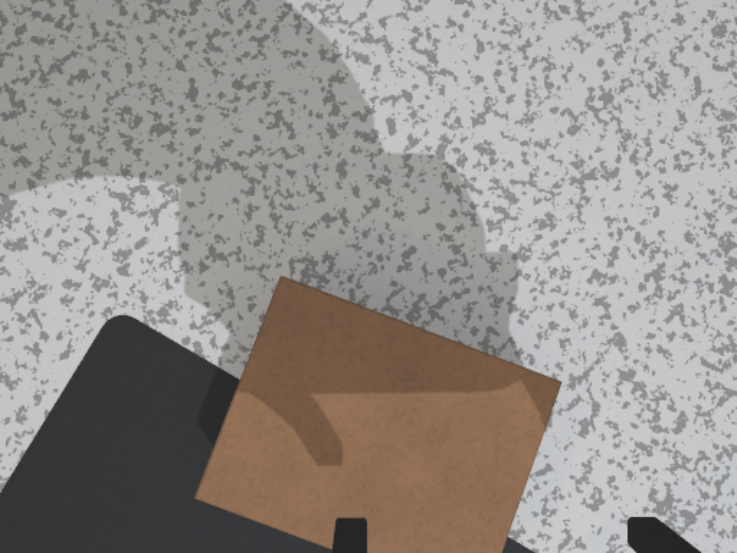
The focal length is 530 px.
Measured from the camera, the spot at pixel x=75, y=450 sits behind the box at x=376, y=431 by 0.04m.
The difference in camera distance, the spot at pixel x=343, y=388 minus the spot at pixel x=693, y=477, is -0.05m.
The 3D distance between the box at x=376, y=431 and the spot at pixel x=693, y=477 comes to 0.15m.
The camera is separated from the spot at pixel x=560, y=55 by 0.24m.
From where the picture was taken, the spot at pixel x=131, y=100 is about 0.24m away.
